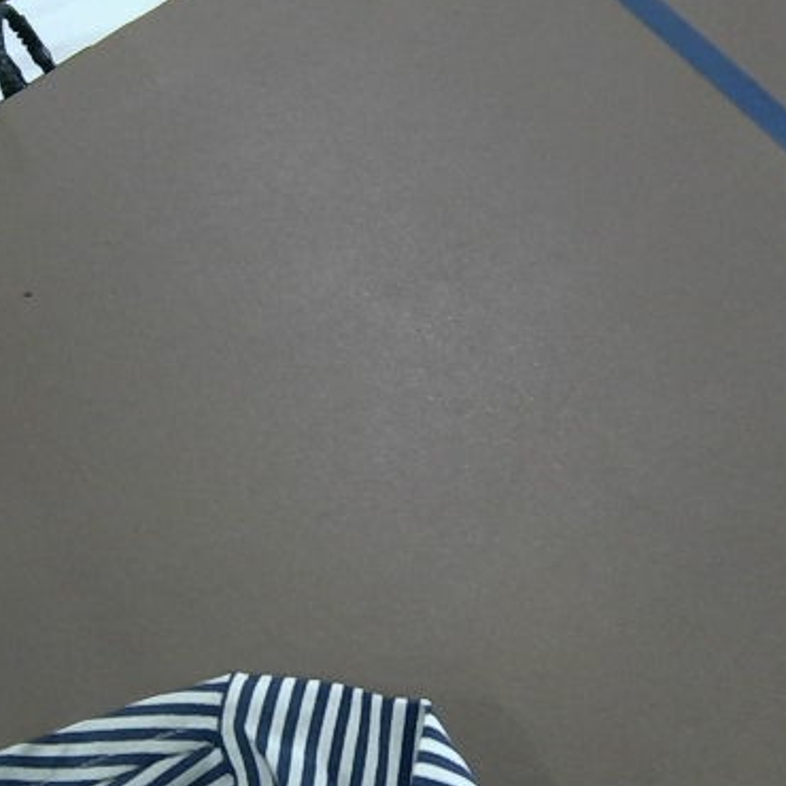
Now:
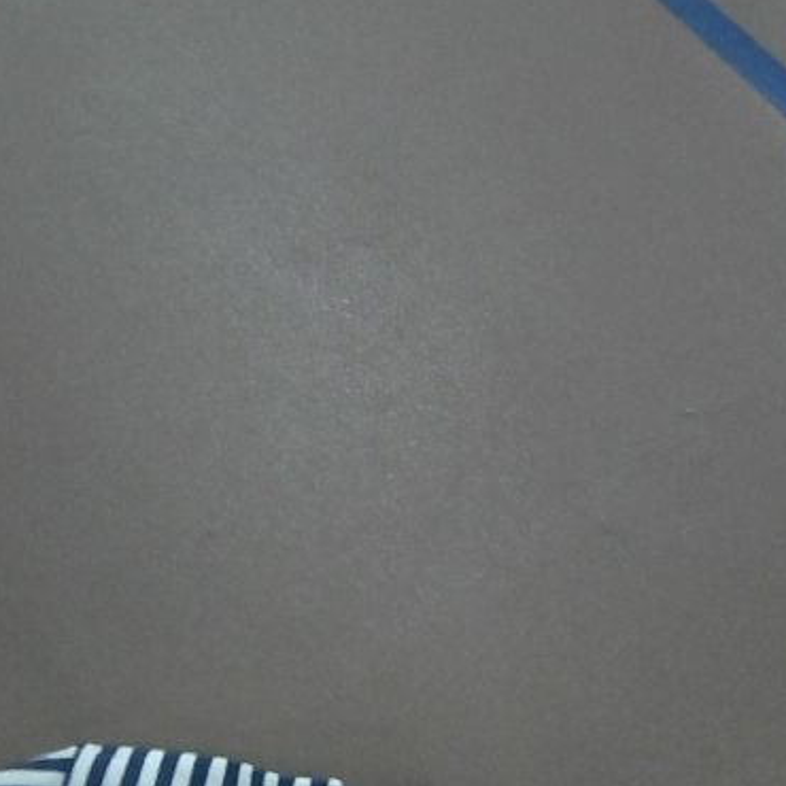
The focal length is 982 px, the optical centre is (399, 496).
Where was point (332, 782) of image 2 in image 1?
[423, 701]
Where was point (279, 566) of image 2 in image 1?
[379, 537]
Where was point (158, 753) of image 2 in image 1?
[291, 679]
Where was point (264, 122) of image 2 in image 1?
[360, 180]
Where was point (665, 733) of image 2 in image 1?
[685, 665]
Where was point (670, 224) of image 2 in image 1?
[695, 254]
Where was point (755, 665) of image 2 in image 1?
[759, 612]
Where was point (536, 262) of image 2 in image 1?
[583, 290]
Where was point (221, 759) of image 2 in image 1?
[339, 684]
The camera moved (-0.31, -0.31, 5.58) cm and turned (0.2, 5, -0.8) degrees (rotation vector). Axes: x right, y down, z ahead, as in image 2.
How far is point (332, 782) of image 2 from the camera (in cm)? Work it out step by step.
In image 1: (423, 701)
Lens distortion: small
Corrected for the turn = (423, 701) rotated by (-0.2, -5, 0.8) degrees = (334, 705)
Shift in y = 705 − 782 = -77 px
Pixels from centre = 705 − 496 = 209 px
Depth = (focal length × move down − pixels from centre × move ahead) ÷ shift = (982 × (-0.31) − 209 × 5.58) ÷ (-77) = (-304.42 − 1166.22) ÷ (-77) = -1470.64 ÷ (-77) = 19.1 cm
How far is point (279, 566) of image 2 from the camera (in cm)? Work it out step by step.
In image 1: (379, 537)
Lens distortion: small
Corrected for the turn = (379, 537) rotated by (-0.2, -5, 0.8) degrees = (292, 540)
Shift in y = 540 − 566 = -26 px
Pixels from centre = 540 − 496 = 44 px
Depth = (focal length × move down − pixels from centre × move ahead) ÷ shift = (982 × (-0.31) − 44 × 5.58) ÷ (-26) = (-304.42 − 245.52) ÷ (-26) = -549.94 ÷ (-26) = 21.2 cm
